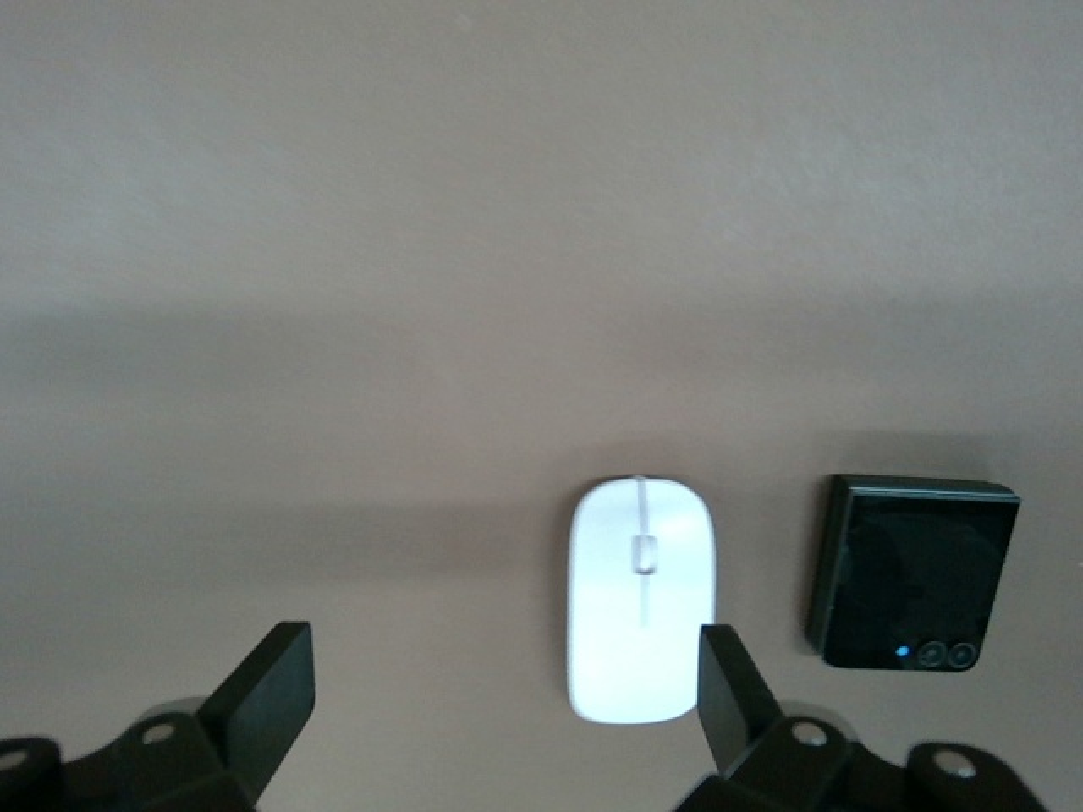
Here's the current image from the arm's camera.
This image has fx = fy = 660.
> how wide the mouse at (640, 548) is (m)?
Approximately 0.056 m
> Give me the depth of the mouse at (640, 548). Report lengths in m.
Approximately 0.250 m
